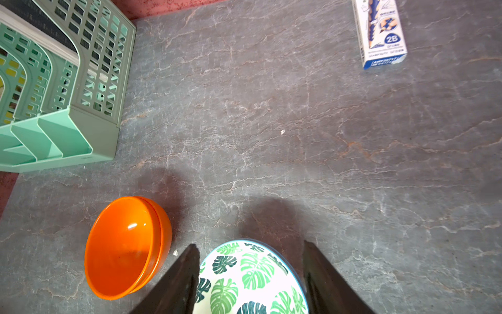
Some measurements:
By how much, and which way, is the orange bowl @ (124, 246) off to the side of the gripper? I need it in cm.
left: 18.8
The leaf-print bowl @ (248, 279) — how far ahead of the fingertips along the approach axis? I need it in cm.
6.6
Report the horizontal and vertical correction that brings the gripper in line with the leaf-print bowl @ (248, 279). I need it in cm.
left: 0.0 / down: 13.6
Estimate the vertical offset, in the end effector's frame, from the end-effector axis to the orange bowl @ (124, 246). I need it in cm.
down: 14.8
